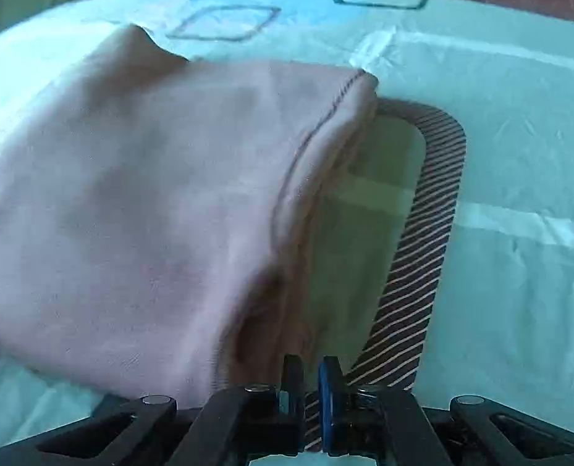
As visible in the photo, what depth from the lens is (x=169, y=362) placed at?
16.9 centimetres

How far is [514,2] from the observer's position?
1.084 metres

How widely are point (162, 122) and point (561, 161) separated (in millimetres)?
253

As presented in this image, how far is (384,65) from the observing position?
35.6cm

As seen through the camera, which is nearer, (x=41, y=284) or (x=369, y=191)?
(x=41, y=284)

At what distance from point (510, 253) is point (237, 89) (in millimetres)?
197

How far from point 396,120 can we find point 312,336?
0.554 feet

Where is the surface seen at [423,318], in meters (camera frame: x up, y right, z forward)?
(-0.037, 0.059, 0.192)

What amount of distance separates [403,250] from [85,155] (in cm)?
18.5

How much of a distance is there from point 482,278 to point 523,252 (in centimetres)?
3.0

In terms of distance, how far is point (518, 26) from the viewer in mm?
401

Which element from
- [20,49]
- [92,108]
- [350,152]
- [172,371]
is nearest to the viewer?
[172,371]

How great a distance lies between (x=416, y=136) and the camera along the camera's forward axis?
281mm

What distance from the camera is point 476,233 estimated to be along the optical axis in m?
0.221

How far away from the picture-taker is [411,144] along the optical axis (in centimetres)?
27.5

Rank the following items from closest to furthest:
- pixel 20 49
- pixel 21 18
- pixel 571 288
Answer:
pixel 571 288, pixel 20 49, pixel 21 18

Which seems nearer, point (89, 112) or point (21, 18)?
point (89, 112)

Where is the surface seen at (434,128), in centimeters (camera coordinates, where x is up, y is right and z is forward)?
(7.0, 9.6, 28.6)

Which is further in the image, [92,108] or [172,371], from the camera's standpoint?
[92,108]

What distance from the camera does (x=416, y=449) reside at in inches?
2.66

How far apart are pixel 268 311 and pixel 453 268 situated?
0.095 metres

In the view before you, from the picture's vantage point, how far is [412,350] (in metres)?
0.182

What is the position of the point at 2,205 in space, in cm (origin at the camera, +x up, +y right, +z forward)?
(1.8, -16.2, 22.7)
